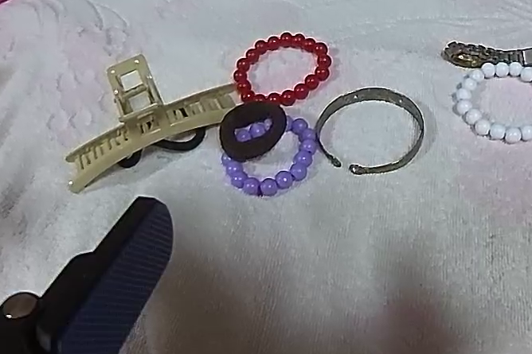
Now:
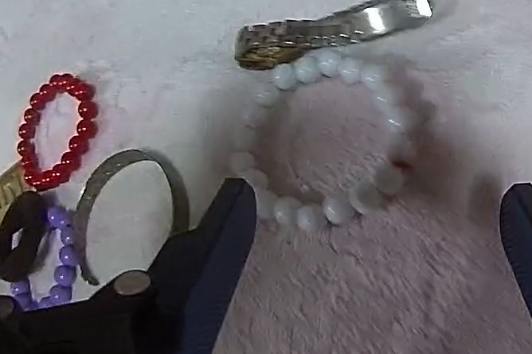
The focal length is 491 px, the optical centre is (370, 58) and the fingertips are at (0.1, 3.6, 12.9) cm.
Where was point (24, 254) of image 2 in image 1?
[269, 140]
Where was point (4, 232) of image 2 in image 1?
[227, 126]
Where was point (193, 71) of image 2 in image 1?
[413, 57]
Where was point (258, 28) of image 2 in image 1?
[461, 45]
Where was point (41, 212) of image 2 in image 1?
[282, 115]
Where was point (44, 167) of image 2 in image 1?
[261, 91]
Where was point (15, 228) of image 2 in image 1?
[245, 123]
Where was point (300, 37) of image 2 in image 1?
[488, 55]
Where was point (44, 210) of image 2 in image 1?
[283, 115]
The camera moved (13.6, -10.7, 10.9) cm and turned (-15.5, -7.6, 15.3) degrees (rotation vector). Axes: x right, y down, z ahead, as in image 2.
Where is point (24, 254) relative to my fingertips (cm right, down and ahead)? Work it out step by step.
In image 1: (269, 140)
Lens distortion: too large to triangulate
Estimated depth ≈ 16.6 cm
Right of the camera ≈ -15.5 cm
Down from the camera ≈ 8.8 cm
Offset = (right, down, depth) − fingertips = (-15.5, 8.8, 16.6) − (0.1, 3.6, 12.9) = (-15.6, 5.2, 3.7) cm
Is that point where the fingertips would close? no
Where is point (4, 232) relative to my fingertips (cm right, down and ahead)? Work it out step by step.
In image 1: (227, 126)
Lens distortion: too large to triangulate
Estimated depth ≈ 17.7 cm
Right of the camera ≈ -17.7 cm
Down from the camera ≈ 8.4 cm
Offset = (right, down, depth) − fingertips = (-17.7, 8.4, 17.7) − (0.1, 3.6, 12.9) = (-17.8, 4.8, 4.8) cm
Is that point where the fingertips would close? no
